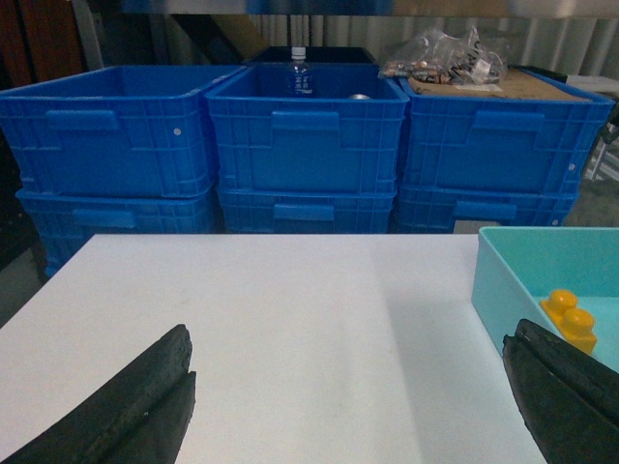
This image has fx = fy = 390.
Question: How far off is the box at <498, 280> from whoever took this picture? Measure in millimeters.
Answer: The estimated depth of the box at <498, 280> from the camera is 410 millimeters.

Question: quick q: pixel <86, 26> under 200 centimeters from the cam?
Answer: yes

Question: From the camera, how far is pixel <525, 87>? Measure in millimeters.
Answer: The depth of pixel <525, 87> is 771 millimeters.

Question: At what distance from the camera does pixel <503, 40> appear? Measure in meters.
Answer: The estimated depth of pixel <503, 40> from the camera is 0.878 meters.

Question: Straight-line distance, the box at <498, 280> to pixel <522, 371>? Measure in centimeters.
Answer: In the real scene, the box at <498, 280> and pixel <522, 371> are separated by 34.1 centimeters, point to point.

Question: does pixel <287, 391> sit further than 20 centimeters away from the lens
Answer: yes

